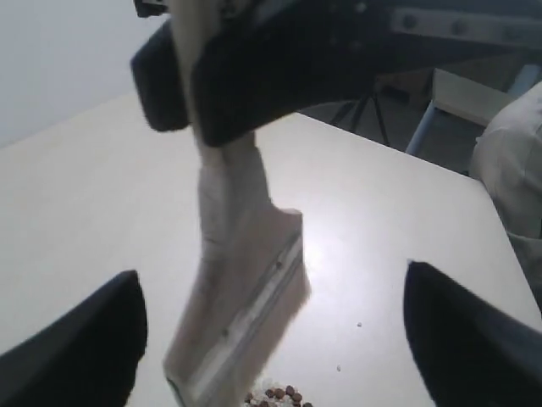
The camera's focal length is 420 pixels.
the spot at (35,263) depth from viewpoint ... 38.0 cm
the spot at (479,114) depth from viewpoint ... 146.3 cm
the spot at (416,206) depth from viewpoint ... 68.4 cm
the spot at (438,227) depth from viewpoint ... 64.5 cm
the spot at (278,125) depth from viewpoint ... 81.0 cm
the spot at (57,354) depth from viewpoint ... 7.6 cm
